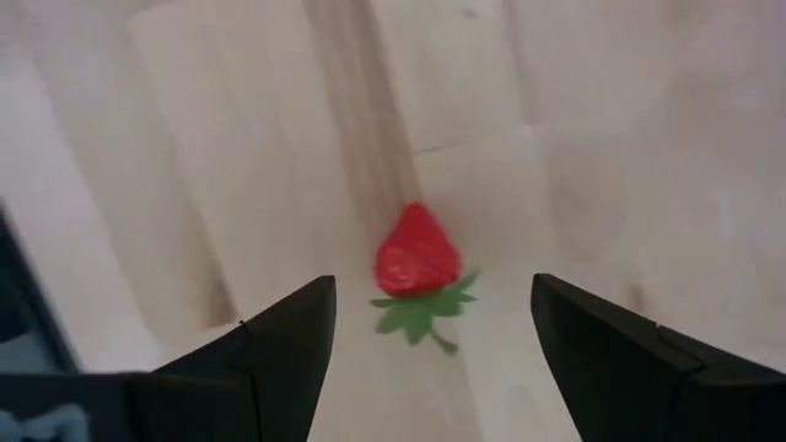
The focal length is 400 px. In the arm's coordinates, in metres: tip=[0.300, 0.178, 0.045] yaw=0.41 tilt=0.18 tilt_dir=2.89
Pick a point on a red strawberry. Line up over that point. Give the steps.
Red strawberry: pixel (419, 258)
Spot straight below the gripper: (437, 258)
Error right in the image ≈ -0.006 m
Error up in the image ≈ 0.001 m
Image right, in the arm's axes = (cos(yaw), sin(yaw)) = (cos(0.41), sin(0.41)) = (0.917, 0.399)
Image up, in the arm's axes = (-sin(yaw), cos(yaw)) = (-0.399, 0.917)
Move = error right × image right + error up × image up = -0.006 × (0.917, 0.399) + 0.001 × (-0.399, 0.917) = (-0.006, -0.001) m
Target = tip + move = (0.300, 0.178) + (-0.006, -0.001) = (0.294, 0.177) m
Length of the move = √((-0.006)² + (-0.001)²) = 0.006 m
Lined up before the move (within 0.02 m)? 0.006 < 0.02, so yes
